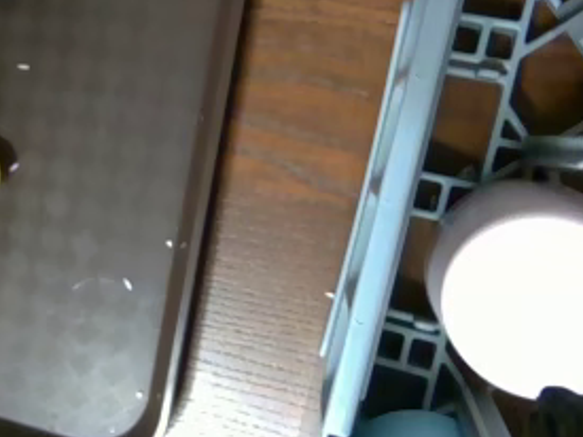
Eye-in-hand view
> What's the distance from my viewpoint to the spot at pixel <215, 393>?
From the look of it, the spot at pixel <215, 393> is 337 mm from the camera.
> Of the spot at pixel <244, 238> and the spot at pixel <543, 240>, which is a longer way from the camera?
Of the spot at pixel <244, 238> and the spot at pixel <543, 240>, the one farther from the camera is the spot at pixel <244, 238>.
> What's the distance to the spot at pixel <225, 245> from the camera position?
From the look of it, the spot at pixel <225, 245> is 331 mm from the camera.
